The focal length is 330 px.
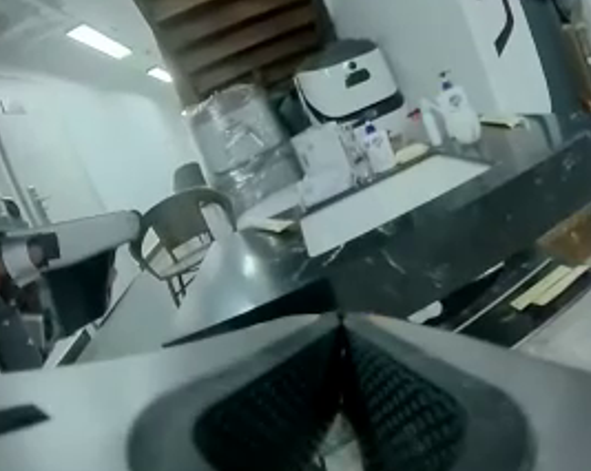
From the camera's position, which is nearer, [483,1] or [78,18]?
[483,1]

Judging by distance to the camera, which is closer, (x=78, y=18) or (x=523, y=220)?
(x=523, y=220)

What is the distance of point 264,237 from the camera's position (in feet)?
2.922

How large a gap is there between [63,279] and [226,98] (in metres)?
1.786

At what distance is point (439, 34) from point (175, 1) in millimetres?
1748

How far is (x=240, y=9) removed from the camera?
2107 mm

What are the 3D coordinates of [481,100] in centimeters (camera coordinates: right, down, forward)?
(82.2, -57.1, 124.2)

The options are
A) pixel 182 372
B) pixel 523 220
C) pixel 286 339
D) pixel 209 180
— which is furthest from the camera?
pixel 209 180

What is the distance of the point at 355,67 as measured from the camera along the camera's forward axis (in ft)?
5.546

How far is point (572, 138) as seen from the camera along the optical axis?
51.5cm

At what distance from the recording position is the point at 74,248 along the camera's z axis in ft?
0.744

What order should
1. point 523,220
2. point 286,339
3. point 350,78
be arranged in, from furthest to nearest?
1. point 350,78
2. point 523,220
3. point 286,339

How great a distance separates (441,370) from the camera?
0.079 metres

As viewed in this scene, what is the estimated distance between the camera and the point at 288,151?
193.4 cm

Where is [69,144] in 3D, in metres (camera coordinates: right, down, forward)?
(-2.129, -0.731, 2.810)

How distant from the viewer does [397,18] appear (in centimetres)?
152.5

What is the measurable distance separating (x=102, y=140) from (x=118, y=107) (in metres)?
0.816

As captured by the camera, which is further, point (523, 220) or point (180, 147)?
point (180, 147)

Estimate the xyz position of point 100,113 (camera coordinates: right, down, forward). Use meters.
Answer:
(-2.301, -1.285, 3.495)

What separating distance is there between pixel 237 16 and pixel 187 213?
151.3 cm

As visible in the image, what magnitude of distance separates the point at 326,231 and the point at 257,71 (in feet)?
7.885

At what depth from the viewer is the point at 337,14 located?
2.343 m

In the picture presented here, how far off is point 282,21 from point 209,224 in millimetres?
1770
